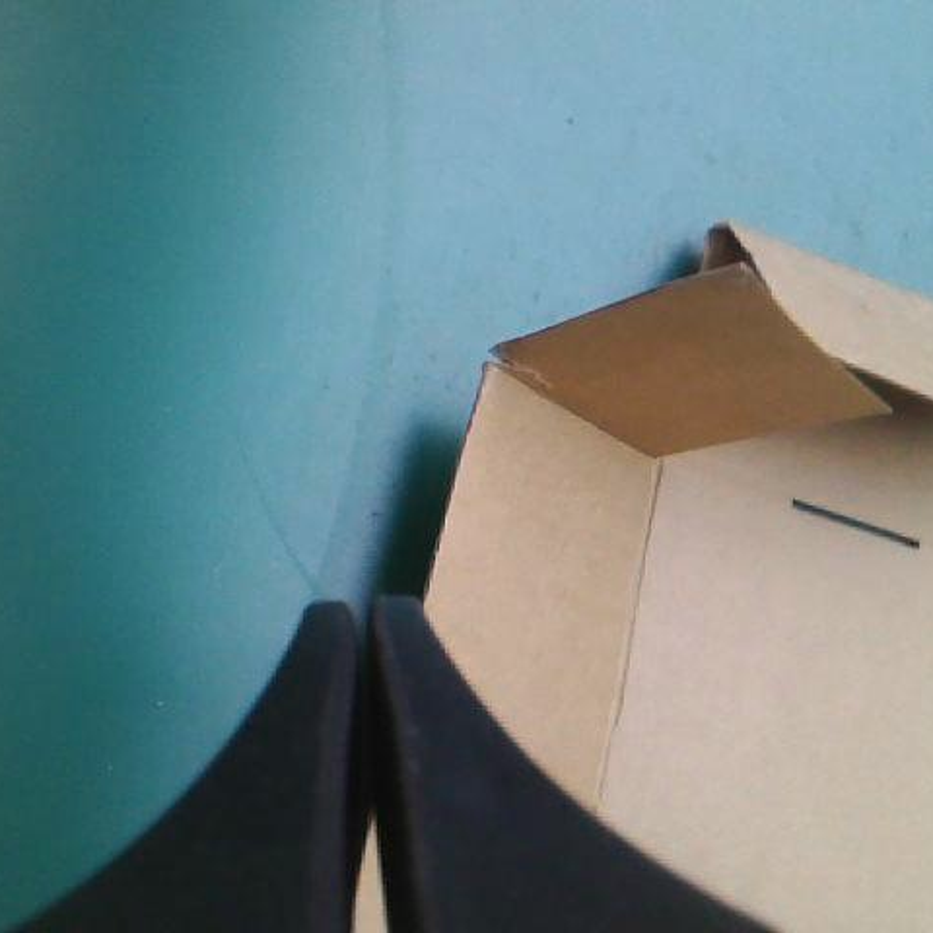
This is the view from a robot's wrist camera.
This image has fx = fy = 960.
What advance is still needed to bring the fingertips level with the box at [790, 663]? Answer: about 7.7 in
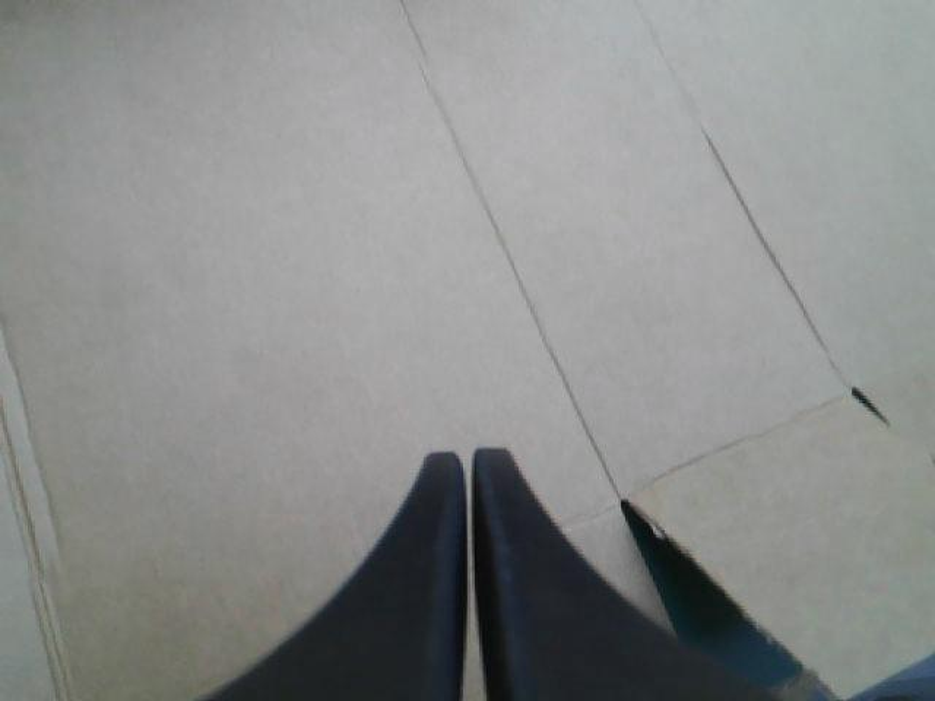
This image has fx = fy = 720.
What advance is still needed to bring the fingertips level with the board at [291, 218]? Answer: about 5.3 in
